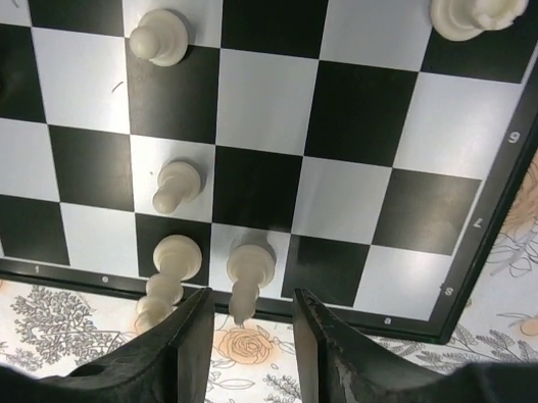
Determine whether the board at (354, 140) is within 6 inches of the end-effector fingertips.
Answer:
yes
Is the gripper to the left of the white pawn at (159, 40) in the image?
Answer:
no
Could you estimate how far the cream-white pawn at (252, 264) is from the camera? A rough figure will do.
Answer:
Depth: 6 inches.
